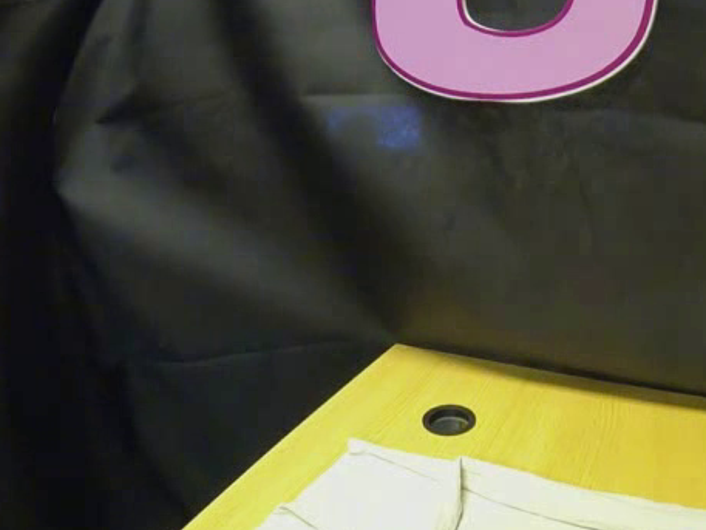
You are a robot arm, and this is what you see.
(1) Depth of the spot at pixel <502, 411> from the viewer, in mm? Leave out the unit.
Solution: 472
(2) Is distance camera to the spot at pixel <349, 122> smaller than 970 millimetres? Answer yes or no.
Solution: Yes
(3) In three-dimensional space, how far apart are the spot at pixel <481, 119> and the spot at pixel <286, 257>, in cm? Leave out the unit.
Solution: 30.4
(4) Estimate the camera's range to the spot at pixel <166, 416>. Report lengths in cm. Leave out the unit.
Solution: 69.3
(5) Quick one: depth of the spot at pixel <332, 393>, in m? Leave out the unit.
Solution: 0.661
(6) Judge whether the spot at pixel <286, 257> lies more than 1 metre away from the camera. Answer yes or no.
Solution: No
